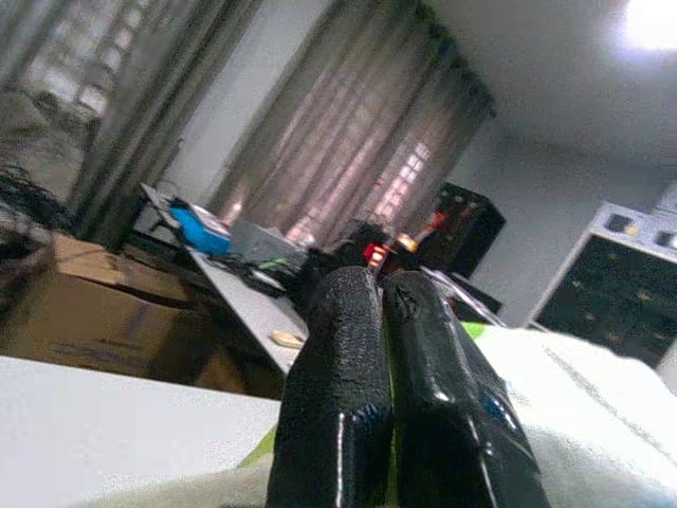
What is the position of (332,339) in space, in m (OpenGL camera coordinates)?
(-0.001, -0.013, -0.066)

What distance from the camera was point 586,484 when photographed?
0.251ft

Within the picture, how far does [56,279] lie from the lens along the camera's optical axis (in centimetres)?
100.0

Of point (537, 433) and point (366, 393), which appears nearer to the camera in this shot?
point (366, 393)

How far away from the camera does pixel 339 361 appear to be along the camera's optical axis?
0.062 meters

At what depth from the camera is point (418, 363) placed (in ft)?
0.207

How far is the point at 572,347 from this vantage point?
11.8cm

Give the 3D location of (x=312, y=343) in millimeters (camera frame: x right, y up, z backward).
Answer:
(-5, -14, -68)

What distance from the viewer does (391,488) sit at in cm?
6.2

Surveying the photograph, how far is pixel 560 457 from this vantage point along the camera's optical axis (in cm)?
8.0

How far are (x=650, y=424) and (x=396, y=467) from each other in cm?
6.6

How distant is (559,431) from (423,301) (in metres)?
0.041

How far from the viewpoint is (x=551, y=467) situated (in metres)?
0.079

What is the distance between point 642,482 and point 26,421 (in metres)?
0.547

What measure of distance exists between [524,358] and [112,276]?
4.032 feet

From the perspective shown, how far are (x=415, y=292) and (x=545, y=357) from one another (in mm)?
54

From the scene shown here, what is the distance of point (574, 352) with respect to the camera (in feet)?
0.378

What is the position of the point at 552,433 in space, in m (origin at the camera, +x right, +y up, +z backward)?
(0.042, -0.036, -0.085)
